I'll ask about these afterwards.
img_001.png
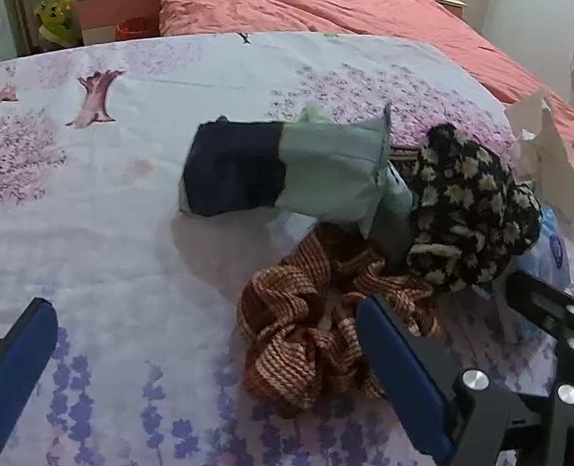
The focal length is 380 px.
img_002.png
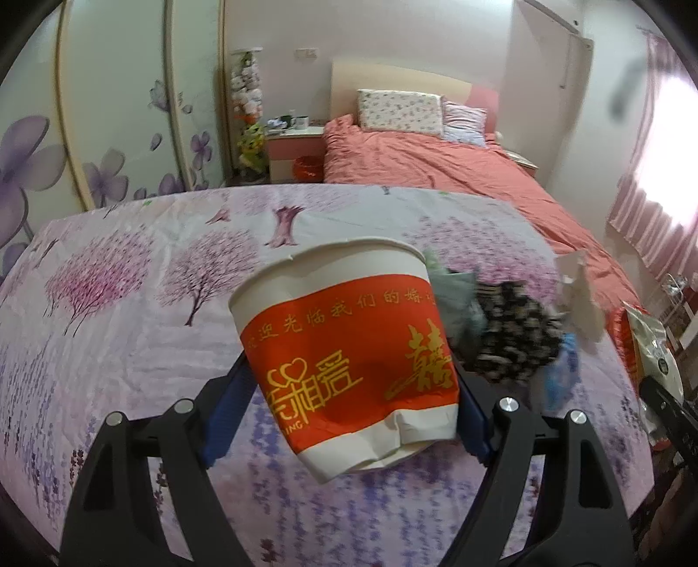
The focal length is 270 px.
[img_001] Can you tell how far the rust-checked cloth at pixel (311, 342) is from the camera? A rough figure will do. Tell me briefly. Maybe 14 centimetres.
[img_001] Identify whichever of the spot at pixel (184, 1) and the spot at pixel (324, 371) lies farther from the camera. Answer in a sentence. I think the spot at pixel (184, 1).
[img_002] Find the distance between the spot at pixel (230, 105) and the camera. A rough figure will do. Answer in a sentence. The depth is 162 centimetres.
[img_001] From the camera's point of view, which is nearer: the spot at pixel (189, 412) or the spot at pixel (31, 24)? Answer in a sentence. The spot at pixel (189, 412) is in front.
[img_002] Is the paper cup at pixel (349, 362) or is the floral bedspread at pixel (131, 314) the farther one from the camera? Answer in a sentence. That would be the floral bedspread.
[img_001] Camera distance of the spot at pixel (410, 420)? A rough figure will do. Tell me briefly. About 8 centimetres.
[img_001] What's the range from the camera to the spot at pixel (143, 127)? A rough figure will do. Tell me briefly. Close to 26 centimetres.
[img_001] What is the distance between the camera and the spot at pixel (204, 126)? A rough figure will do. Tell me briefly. Close to 19 centimetres.
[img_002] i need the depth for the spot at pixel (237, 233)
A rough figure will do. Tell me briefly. Roughly 32 centimetres.
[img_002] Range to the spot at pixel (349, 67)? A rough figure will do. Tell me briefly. 155 centimetres, roughly.
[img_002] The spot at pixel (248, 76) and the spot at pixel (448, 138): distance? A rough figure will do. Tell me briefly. 159 centimetres or so.
